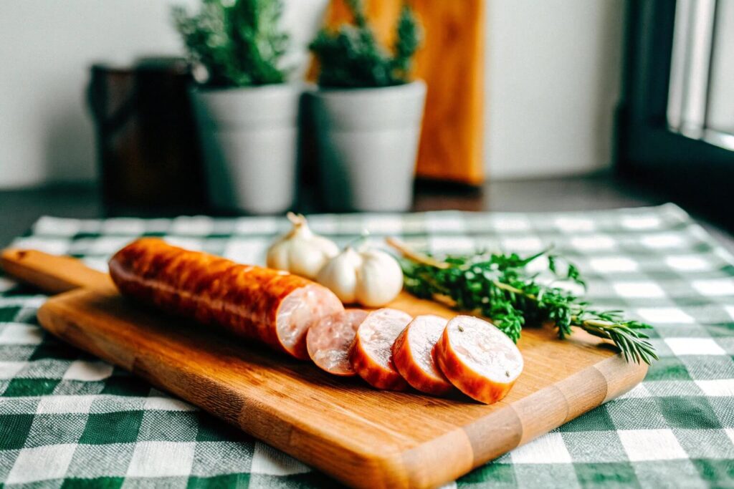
For this image, determine the depth of the point at (530, 368). Measure in millimetres. Leave out the unit.

619

how far away is the black container from the camera in this shot
Measure in millimetres. Leave out the unit.

1041

Estimate the distance from the camera to the white ceramic planter at (368, 146). Measure in millimetres. Leave out the unit.

1001

Relative to the rosemary sprig at (520, 296), how far back does the point at (516, 164) sit (millimetres)? Leave out the unit.

488

How far is the point at (547, 140) from me, looking through this camera (millimetres)? Leave out the unit.

1163

camera to the point at (141, 306) distance pls
Measure in millimetres. Leave out the unit.

725

